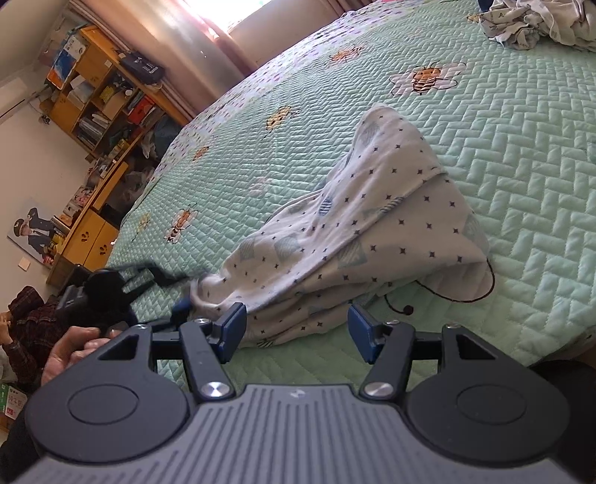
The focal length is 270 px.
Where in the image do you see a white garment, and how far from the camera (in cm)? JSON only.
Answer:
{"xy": [372, 231], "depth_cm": 19.3}

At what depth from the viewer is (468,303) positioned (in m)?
0.17

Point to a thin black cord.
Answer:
(462,301)

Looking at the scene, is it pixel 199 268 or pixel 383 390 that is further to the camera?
pixel 199 268

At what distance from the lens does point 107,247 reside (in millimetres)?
1539

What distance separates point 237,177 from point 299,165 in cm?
17.5

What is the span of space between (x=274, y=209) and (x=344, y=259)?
0.20 m

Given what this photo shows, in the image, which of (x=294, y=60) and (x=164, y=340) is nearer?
(x=164, y=340)

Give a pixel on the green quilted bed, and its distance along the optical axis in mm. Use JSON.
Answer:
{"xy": [522, 130], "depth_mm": 202}

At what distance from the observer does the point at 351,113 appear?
0.42 m

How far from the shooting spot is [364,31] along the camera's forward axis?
30.05 inches

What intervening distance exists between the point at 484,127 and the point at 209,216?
0.48 meters

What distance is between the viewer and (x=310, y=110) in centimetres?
53.0

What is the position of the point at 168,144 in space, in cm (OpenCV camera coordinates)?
(-116.8, -86.5, 219.4)

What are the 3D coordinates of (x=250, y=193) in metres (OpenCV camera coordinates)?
(-0.081, -0.081, 0.462)

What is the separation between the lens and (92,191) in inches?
78.41

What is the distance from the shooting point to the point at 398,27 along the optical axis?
0.58 meters

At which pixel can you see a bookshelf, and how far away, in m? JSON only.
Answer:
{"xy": [100, 97], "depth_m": 1.844}

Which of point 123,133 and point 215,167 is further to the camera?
point 123,133

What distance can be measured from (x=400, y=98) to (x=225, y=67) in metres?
2.29

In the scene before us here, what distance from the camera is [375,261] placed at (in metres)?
0.19
